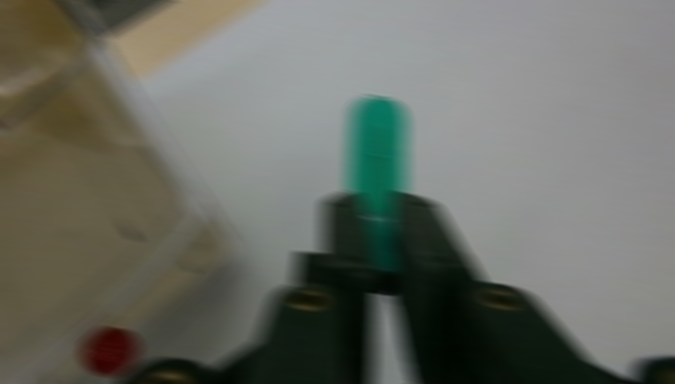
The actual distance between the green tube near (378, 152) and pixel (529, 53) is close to 0.222 m.
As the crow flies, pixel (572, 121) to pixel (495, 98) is 0.047 m.
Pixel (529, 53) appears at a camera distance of 0.299 m.
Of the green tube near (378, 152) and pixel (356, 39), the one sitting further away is pixel (356, 39).
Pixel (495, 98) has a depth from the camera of 0.281 m.
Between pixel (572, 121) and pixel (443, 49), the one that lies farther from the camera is pixel (443, 49).
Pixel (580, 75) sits 0.285 m from the camera.
